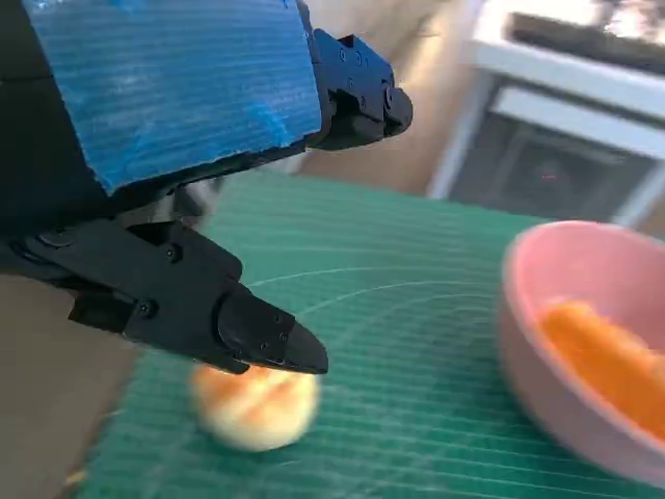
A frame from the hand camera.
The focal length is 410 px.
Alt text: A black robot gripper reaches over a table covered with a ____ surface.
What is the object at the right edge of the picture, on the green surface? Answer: It is a pink bowl with something orange inside.
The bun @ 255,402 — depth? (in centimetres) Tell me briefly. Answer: Roughly 23.3 cm from the viewpoint.
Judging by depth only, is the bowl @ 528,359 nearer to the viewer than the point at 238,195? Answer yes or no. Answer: yes
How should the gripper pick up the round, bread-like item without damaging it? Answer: Close the fingers gently around its sides so it doesn't get squashed.
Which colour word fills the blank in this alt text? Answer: Green
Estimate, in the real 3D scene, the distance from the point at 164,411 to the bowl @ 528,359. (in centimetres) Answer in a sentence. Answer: It comes to 23.5 cm.
